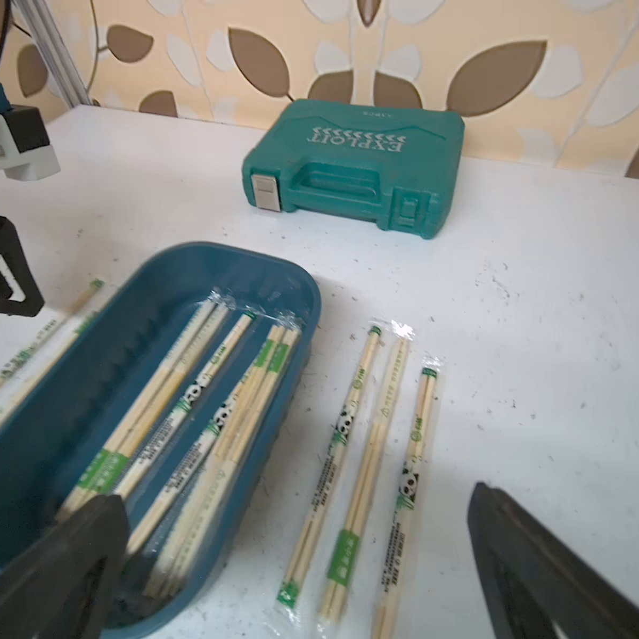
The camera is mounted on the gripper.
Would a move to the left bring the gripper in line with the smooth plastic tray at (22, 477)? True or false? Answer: True.
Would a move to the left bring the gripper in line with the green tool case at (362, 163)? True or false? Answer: False.
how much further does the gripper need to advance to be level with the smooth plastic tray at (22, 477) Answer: Approx. 108 mm.
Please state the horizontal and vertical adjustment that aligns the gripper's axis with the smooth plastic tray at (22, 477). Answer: 185 mm left, then 115 mm down.
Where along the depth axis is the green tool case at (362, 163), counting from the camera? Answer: Approx. 413 mm.
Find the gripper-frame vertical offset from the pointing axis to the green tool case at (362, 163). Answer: 49 mm up.
